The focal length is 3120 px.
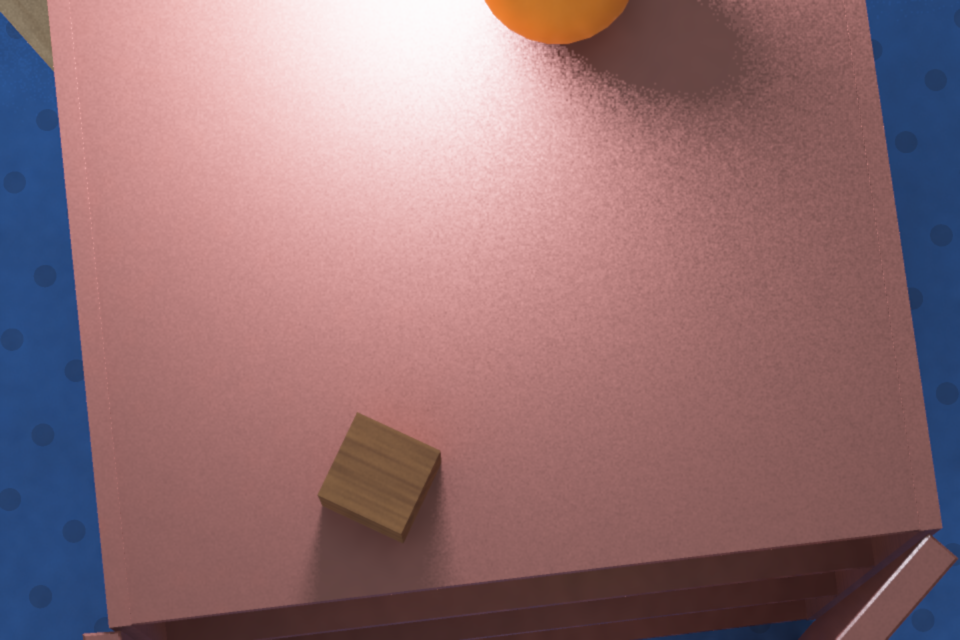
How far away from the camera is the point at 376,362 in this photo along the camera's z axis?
1152 mm

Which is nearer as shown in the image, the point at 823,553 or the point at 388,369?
the point at 388,369

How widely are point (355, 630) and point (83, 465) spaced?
0.222 m

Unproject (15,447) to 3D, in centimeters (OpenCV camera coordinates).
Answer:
(-23.3, 6.4, 156.2)

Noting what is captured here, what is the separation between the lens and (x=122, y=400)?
115.0 cm

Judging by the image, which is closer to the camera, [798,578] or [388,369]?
[388,369]

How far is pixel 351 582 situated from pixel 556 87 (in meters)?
0.201

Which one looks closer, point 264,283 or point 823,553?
point 264,283

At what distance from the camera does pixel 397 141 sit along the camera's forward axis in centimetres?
116.7

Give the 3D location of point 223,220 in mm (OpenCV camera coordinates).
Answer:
(-96, -37, 1162)

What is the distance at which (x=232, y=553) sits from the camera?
3.740 feet

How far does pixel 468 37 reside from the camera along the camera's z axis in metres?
1.174

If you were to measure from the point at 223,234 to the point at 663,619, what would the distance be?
45.7 centimetres

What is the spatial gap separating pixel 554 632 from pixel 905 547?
36.4 centimetres

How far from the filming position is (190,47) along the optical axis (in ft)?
3.849

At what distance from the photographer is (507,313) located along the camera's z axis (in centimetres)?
115.5

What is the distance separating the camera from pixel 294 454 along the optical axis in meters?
1.146
